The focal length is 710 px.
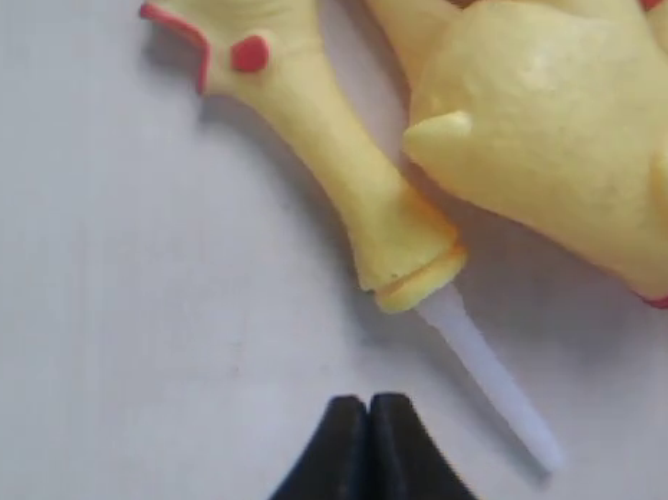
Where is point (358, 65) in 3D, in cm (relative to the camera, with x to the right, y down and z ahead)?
(1.0, -7.3, 27.9)

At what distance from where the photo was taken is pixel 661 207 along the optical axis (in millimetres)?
218

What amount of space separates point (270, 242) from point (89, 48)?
0.093m

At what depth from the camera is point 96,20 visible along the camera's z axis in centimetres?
25.9

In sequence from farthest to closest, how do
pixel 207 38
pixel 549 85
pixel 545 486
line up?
pixel 545 486
pixel 207 38
pixel 549 85

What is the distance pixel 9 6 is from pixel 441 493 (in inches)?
9.42

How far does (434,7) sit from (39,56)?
13.9 cm

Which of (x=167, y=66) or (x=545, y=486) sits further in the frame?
(x=545, y=486)

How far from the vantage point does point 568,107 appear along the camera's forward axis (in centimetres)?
20.6

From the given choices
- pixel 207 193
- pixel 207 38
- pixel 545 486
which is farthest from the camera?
pixel 545 486

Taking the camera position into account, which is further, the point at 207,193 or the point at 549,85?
the point at 207,193

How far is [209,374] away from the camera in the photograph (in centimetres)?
26.4

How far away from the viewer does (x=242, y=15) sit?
9.43 inches

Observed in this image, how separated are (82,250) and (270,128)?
0.081 metres

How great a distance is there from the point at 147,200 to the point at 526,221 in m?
0.135

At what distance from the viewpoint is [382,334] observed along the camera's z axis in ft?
0.912

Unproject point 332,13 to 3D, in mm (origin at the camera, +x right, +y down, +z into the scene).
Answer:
(0, -92, 277)

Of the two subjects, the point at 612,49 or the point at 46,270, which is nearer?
the point at 612,49

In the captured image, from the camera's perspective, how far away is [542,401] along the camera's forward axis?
0.957 feet

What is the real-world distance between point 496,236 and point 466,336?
0.045 metres

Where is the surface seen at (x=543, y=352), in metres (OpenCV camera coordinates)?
(0.088, 0.043, 0.292)

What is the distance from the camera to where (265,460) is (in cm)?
26.7

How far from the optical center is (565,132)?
206 millimetres
